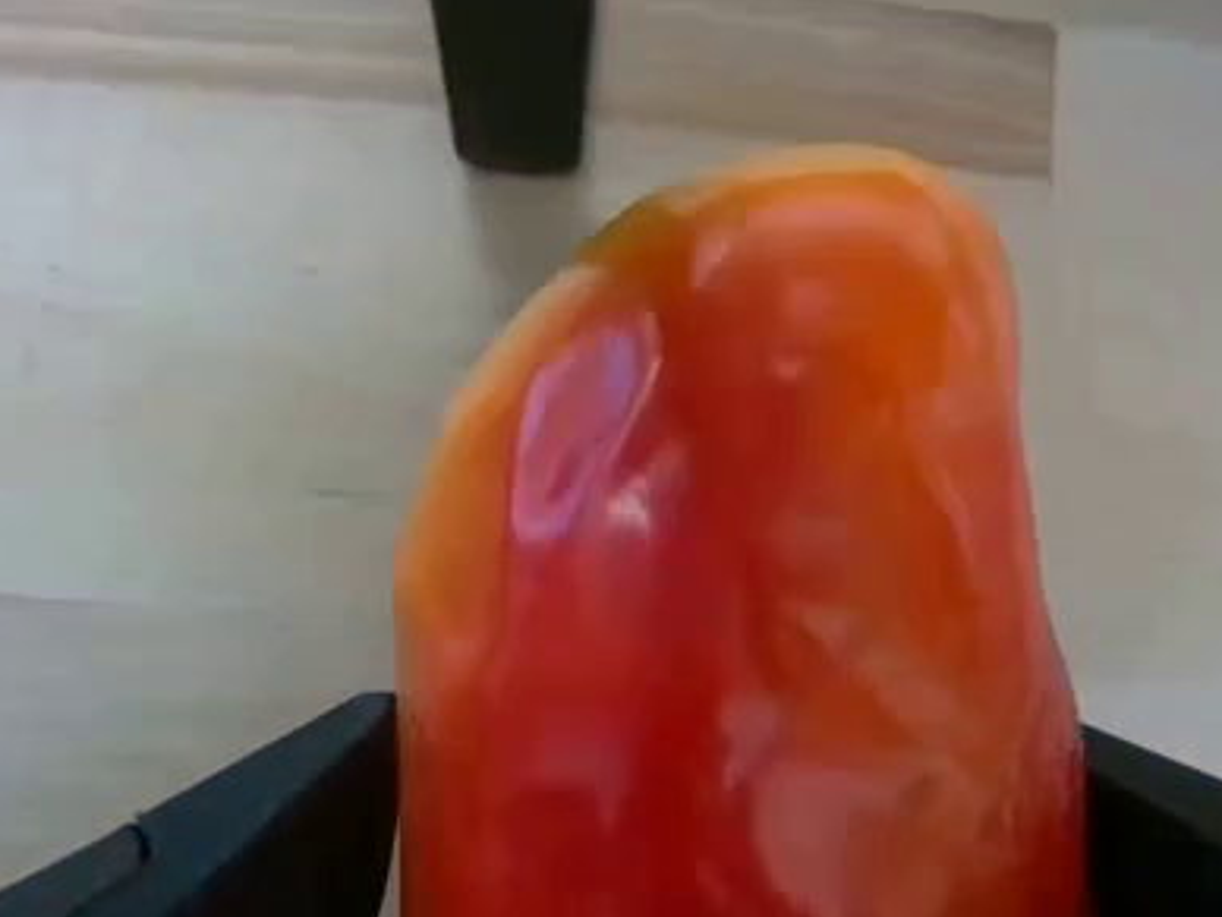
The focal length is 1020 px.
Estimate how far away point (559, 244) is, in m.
0.127
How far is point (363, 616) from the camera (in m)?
0.121
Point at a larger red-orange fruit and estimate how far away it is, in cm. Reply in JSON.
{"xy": [738, 553], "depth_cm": 7.2}
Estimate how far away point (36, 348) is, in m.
0.121
